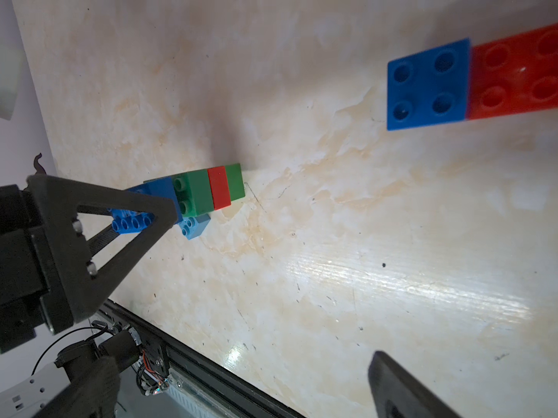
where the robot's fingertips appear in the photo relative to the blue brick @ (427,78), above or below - below
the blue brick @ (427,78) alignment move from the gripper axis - 3.4 inches to the right / 3.6 inches up
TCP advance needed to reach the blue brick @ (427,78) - 3.0 inches
